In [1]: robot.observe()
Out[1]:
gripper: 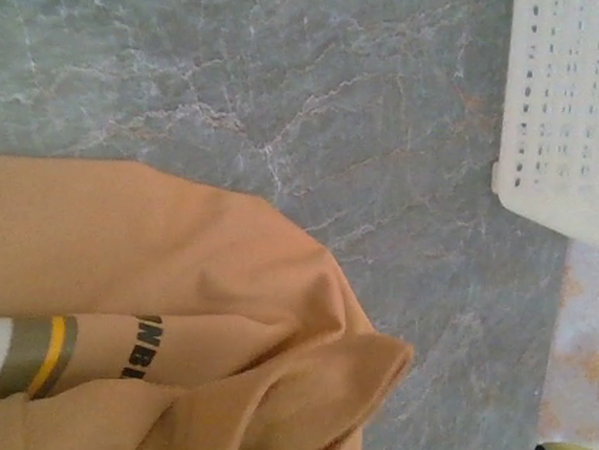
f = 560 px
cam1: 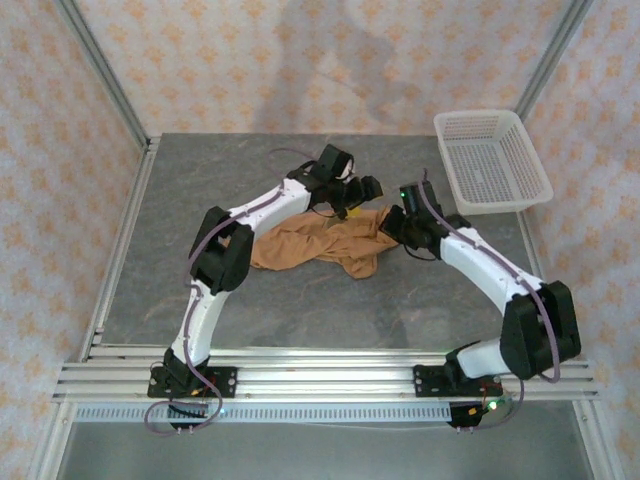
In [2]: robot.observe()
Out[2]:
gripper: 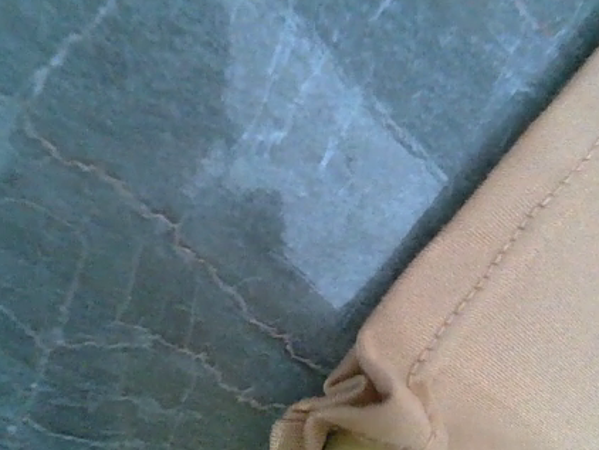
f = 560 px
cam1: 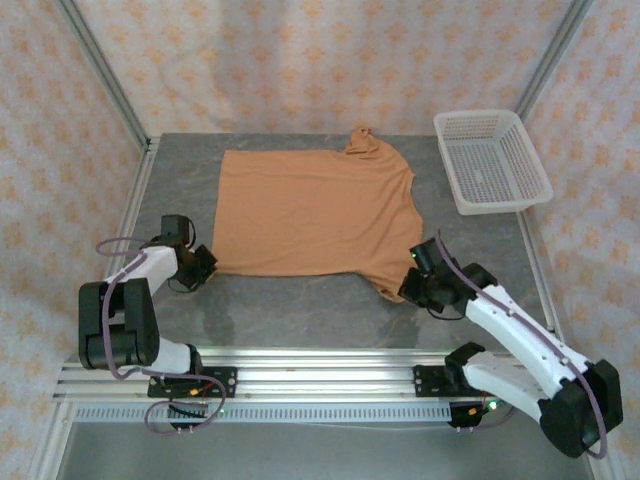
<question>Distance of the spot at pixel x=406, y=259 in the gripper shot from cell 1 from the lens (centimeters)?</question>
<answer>About 29.5 centimeters.</answer>
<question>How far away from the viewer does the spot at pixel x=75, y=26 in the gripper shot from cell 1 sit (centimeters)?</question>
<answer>About 15.8 centimeters.</answer>
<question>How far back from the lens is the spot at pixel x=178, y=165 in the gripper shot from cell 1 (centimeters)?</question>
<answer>About 18.6 centimeters.</answer>
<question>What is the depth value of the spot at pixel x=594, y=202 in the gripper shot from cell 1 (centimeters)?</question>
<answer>About 28.8 centimeters.</answer>
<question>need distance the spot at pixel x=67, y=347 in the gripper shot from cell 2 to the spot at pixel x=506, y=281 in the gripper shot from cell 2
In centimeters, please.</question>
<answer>About 7.3 centimeters.</answer>
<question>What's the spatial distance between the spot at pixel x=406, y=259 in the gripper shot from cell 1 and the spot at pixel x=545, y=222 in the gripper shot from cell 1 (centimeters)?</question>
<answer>About 9.5 centimeters.</answer>
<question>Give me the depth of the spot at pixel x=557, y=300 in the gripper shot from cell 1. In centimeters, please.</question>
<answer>About 48.1 centimeters.</answer>
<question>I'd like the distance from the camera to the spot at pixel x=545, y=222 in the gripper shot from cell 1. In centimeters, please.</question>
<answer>About 32.6 centimeters.</answer>
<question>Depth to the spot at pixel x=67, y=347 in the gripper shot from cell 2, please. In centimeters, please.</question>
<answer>About 8.0 centimeters.</answer>
